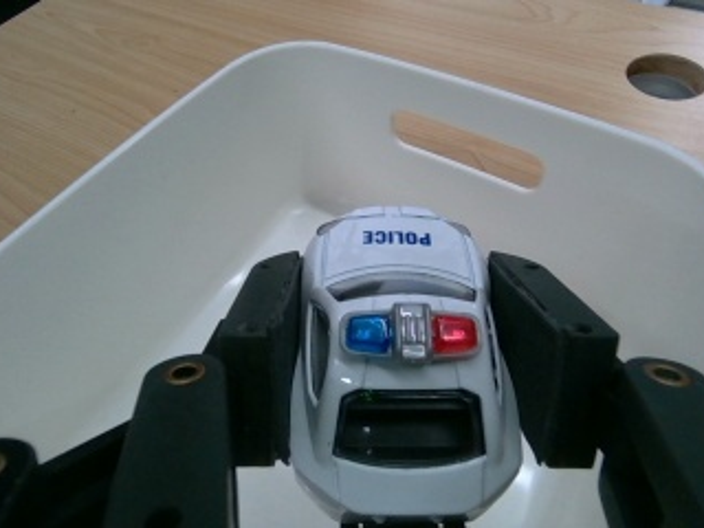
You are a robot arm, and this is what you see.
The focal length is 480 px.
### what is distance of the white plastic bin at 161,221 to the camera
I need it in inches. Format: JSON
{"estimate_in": 8.2}

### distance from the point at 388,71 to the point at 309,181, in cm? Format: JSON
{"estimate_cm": 8.7}

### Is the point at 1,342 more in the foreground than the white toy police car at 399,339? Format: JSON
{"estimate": false}

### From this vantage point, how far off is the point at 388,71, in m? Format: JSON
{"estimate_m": 0.198}

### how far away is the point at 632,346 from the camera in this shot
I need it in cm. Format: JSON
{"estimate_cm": 19.1}

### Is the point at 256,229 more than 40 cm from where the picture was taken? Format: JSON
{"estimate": false}

